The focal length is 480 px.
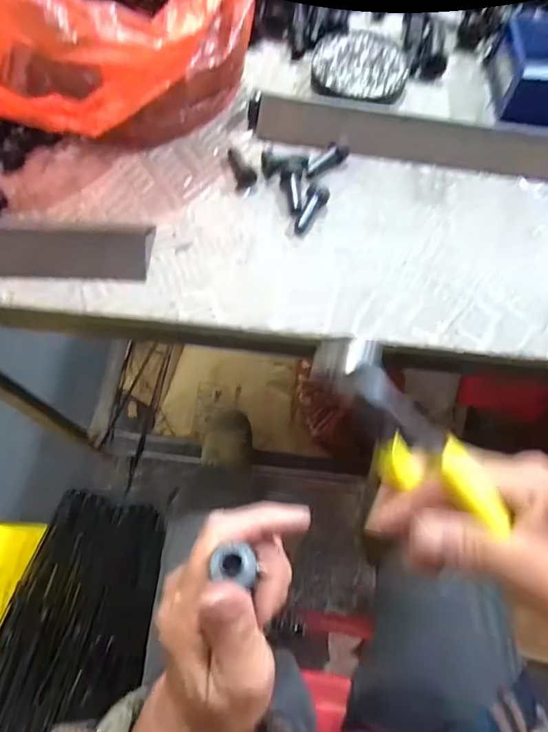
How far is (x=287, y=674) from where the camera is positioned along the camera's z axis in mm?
470

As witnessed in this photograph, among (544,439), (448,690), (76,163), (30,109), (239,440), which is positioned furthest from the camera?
(544,439)

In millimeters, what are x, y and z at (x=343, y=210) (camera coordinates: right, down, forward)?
(55, -123, 380)

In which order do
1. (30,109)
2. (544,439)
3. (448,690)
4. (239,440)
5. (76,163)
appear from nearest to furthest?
(30,109)
(76,163)
(448,690)
(239,440)
(544,439)

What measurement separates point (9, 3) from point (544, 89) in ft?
1.51

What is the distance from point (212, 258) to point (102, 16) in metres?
0.16

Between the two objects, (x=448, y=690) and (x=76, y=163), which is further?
(x=448, y=690)

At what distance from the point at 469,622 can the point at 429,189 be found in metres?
0.40

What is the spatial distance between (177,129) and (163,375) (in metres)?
0.74

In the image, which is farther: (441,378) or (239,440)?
(441,378)

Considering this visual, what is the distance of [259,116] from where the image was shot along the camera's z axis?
0.40 metres

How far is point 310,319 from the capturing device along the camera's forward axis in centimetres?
34.2

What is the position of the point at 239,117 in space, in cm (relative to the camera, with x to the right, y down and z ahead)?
(-3.0, -21.6, 41.9)

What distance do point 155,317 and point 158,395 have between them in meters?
0.74

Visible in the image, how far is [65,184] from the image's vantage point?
0.39m

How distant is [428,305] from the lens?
1.140 feet

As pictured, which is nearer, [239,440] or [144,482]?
[239,440]

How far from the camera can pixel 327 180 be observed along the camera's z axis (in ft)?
1.29

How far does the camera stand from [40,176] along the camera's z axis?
0.39 meters

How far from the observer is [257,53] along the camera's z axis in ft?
1.49

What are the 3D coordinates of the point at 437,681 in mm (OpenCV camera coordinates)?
(156, 300, 459)

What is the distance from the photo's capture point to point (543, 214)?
0.39 meters

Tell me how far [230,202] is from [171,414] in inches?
28.13
